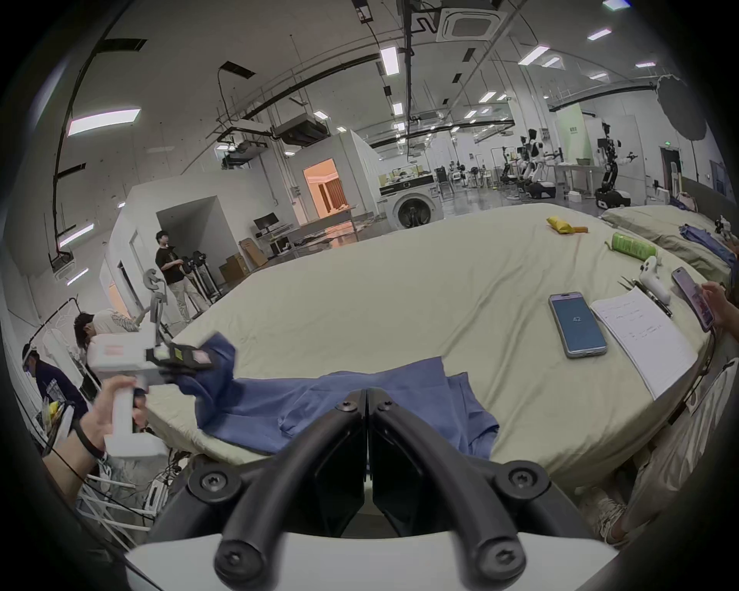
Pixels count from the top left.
> how far between the spot at pixel (338, 351) and the spot at pixel (501, 438)
Answer in millimeters. Return JSON.
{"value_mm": 316}
> camera to the spot at pixel (323, 291) distance pls
Answer in millimeters. Return JSON.
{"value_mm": 708}
> Which sits in front relative to the camera, the spot at pixel (361, 294) or the spot at pixel (501, 438)? Return JSON.
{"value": "spot at pixel (501, 438)"}
> Determine the additional camera distance of the spot at pixel (193, 250) over the spot at pixel (209, 441). Answer in millimeters. Return JSON.
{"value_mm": 4981}
> How far does the camera sit from the spot at pixel (338, 351) in millimeters? Return JSON.
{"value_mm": 413}
> depth of the spot at pixel (437, 204)
Answer in millimeters. Return JSON.
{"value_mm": 2098}
